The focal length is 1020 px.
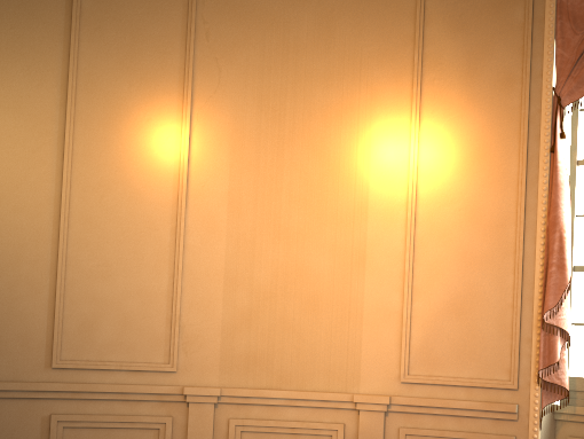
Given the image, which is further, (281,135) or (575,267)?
(281,135)

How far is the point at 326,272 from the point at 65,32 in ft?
6.72

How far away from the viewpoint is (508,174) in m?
5.80

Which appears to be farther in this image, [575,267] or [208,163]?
[208,163]

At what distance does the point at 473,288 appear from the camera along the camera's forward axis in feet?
19.1

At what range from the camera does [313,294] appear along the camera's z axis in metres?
6.07

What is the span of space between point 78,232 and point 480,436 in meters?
2.60

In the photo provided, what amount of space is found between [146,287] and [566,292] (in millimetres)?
2438

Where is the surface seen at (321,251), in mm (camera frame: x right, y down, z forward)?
(177, 193, 6092)

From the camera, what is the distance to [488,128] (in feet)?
19.3

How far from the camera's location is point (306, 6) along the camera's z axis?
627 cm

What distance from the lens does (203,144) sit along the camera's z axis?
6.19 metres

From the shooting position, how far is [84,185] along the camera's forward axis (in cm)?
605

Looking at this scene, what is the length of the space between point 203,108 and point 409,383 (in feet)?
6.73

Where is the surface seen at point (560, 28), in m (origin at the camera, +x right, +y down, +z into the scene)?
(1.53, -1.09, 5.75)

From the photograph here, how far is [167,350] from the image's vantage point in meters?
6.05

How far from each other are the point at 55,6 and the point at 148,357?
2095 mm

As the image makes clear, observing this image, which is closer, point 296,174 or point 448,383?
point 448,383

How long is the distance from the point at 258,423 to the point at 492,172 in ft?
6.63

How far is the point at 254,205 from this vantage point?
20.2ft

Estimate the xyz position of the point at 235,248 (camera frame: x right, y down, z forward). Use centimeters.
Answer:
(-34, 17, 613)
